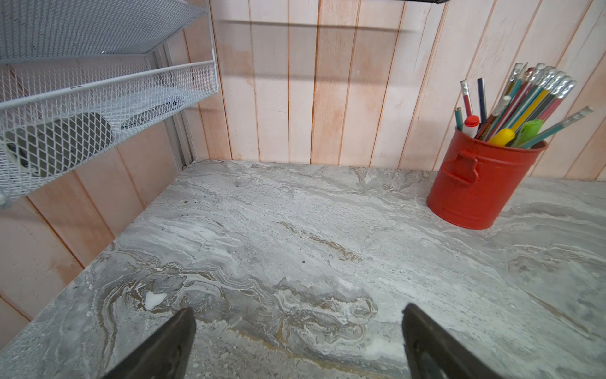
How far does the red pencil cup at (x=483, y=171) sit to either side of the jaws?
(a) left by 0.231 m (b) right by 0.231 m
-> b
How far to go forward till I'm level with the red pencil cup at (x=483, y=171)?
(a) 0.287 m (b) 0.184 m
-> b
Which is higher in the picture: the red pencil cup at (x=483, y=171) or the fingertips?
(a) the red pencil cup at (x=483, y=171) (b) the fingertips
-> a
